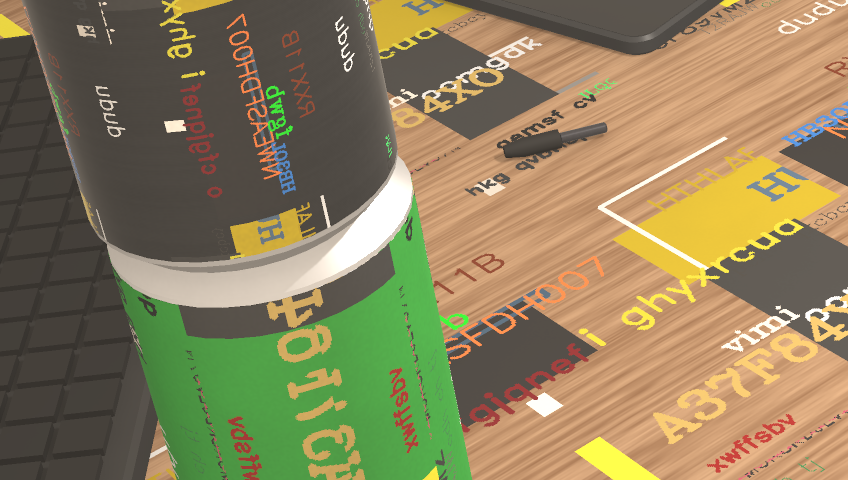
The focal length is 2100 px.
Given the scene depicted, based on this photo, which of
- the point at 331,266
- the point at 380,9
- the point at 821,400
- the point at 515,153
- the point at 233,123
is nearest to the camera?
the point at 233,123

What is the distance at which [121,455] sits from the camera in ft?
2.112

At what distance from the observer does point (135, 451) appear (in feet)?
2.121

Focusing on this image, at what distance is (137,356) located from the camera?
686mm

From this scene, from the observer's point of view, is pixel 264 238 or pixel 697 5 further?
pixel 697 5

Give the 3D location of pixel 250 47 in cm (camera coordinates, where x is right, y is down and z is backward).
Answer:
(-2.6, -2.9, -31.2)

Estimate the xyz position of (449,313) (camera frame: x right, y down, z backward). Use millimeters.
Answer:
(8, 24, -701)

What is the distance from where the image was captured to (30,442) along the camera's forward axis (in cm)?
65.2

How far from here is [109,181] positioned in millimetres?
329

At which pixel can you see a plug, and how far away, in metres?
[549, 140], 0.770 metres

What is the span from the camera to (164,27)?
1.009 ft

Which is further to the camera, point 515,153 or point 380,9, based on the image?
point 380,9

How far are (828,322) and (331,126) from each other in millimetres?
367

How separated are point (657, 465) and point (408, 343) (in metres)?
0.278

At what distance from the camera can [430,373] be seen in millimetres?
365

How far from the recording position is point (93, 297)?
2.358 ft

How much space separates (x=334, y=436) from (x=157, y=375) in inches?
1.26

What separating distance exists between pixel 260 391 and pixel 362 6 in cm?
6.6
